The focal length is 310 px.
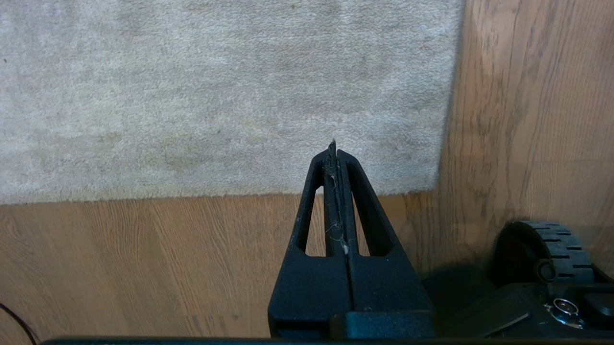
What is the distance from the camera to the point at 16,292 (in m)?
0.670

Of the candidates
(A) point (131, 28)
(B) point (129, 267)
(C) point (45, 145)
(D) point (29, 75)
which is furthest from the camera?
(B) point (129, 267)

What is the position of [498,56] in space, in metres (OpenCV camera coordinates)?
(0.266, -0.164, 0.421)

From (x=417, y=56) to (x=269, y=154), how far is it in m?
0.255

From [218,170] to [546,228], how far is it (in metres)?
0.510

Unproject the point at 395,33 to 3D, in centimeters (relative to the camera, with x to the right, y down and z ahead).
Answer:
(11.9, -19.0, 40.9)

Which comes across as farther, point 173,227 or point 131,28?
point 173,227

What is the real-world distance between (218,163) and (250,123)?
8.6cm

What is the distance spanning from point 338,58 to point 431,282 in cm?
42.8

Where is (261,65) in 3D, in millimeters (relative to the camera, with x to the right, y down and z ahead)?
(-63, -154, 432)

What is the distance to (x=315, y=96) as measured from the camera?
0.447 metres

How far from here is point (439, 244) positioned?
556mm

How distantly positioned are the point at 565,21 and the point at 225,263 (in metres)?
0.650

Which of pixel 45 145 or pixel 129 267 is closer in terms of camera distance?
pixel 45 145

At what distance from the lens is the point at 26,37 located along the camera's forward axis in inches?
16.87

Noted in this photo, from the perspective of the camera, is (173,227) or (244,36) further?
(173,227)

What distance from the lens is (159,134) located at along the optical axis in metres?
0.478

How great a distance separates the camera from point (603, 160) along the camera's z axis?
47.8cm

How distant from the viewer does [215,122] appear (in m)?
0.467

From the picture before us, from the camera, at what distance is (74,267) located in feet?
2.069

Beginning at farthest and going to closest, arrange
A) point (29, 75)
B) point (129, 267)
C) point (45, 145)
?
point (129, 267) > point (45, 145) > point (29, 75)

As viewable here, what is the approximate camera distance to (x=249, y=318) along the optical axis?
654 millimetres

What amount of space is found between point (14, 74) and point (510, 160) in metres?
0.768
